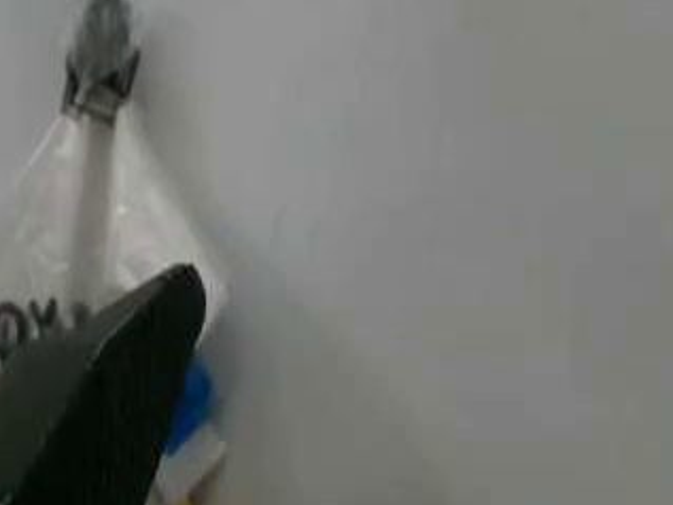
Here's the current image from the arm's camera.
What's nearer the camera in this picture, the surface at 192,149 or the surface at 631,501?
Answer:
surface at 631,501
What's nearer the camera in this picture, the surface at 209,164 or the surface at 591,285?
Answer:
surface at 591,285
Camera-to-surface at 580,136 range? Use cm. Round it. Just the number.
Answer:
44
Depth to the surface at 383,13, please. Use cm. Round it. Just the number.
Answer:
48
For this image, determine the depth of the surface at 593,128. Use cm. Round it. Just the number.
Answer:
44
